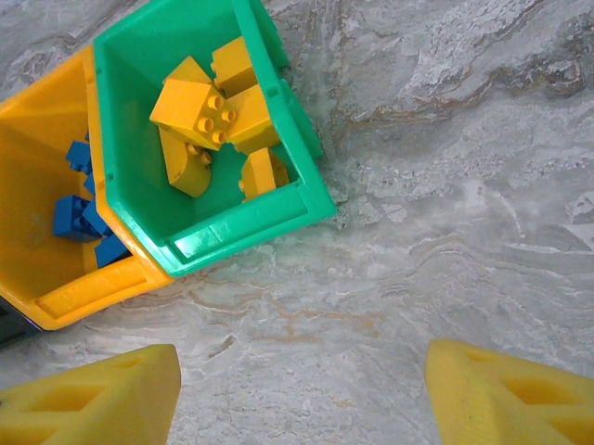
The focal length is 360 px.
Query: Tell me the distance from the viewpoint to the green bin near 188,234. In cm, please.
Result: The green bin near 188,234 sits about 22.6 centimeters away.
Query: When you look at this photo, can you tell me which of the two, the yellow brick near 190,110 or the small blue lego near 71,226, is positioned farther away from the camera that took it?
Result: The small blue lego lies farther out.
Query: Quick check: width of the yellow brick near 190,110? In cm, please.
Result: Approximately 4.9 centimeters.
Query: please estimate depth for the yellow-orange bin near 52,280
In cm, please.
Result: About 28.4 centimeters.
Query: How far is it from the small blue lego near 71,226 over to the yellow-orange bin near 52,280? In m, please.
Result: Roughly 0.044 meters in a straight line.
